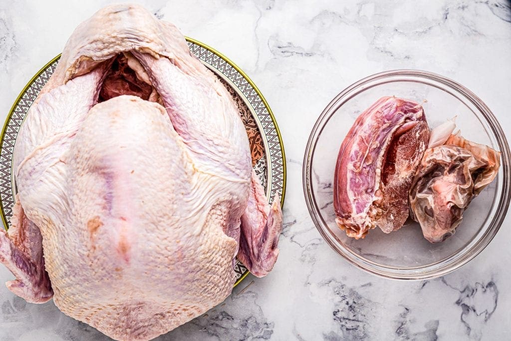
The estimated distance from the point at 19,287 to the raw meat piece located at 371,162 is thirty-seven centimetres.
Along the camera's viewing axis, the raw meat piece located at 371,162 is seventy-three centimetres out.
Going straight from the point at 413,168 to the point at 65,238 covers thirty-five centimetres.
The picture puts the point at 65,238 at a depth of sixty-three centimetres.
The point at 89,195 is at a depth of sixty-one centimetres.
From the lens, the point at 19,287 is about sixty-eight centimetres away.
